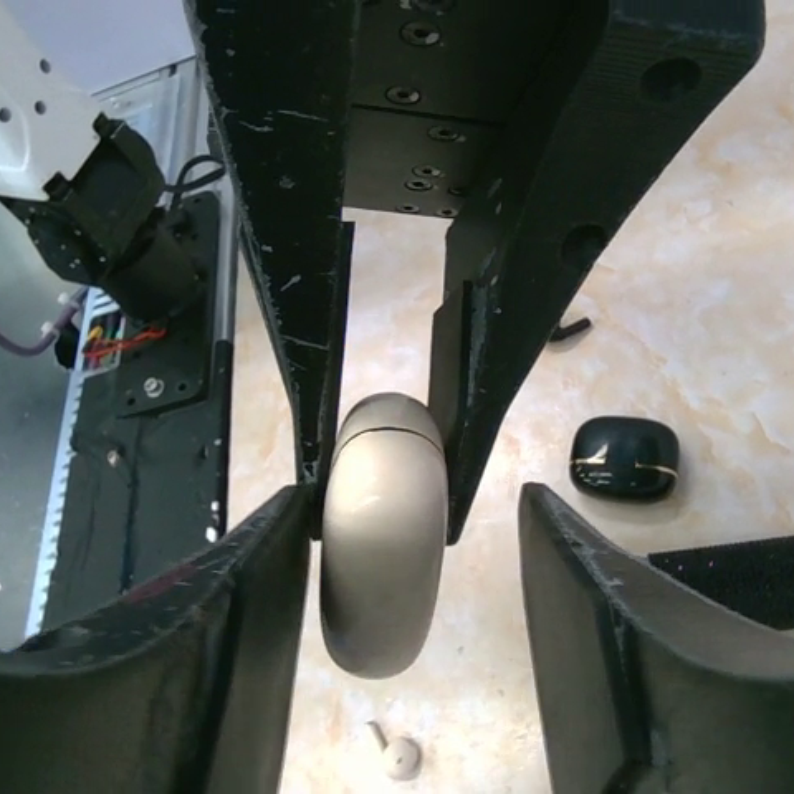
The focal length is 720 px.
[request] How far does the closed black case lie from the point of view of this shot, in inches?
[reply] 13.9
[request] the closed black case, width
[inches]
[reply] 2.1
